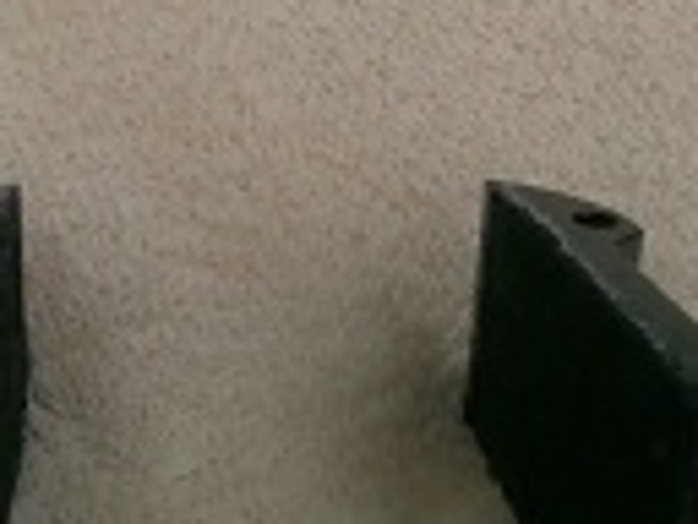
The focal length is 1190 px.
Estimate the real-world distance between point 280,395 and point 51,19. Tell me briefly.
Straight line: 5.6 centimeters.
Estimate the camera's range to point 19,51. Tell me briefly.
13.0 centimeters or so.
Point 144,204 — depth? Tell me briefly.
Looks like 11.9 centimeters.
